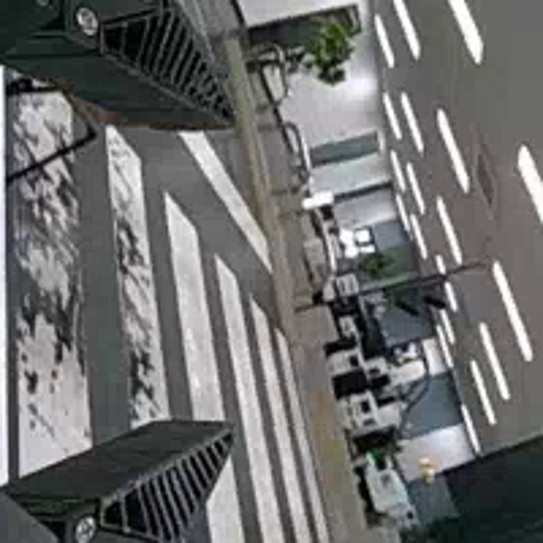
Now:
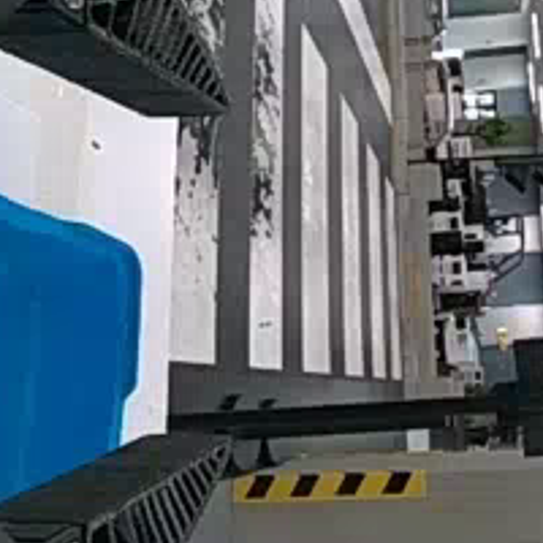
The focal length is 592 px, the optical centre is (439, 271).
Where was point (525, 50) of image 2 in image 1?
[390, 185]
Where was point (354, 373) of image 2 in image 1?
out of view
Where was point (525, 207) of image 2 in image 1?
[421, 331]
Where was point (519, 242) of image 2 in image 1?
[423, 367]
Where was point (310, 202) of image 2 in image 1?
[197, 369]
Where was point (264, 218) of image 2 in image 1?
[146, 397]
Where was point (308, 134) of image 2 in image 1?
[184, 299]
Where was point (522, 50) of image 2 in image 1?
[388, 185]
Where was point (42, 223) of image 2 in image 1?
out of view
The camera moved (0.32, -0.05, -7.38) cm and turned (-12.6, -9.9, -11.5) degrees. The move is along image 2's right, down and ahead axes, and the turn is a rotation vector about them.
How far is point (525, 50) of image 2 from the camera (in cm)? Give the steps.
Same point in image 1: (390, 185)
Lens distortion: small
With the camera's turn undone = (390, 185) rotated by (12.6, 9.9, 11.5) degrees = (525, 47)
Shift in y = 47 - 50 = -3 px, too small to triangulate
Depth ≈ 674.9 cm
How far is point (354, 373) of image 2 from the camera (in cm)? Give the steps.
Same point in image 1: out of view, so can't triangulate
Depth ≈ 449.3 cm
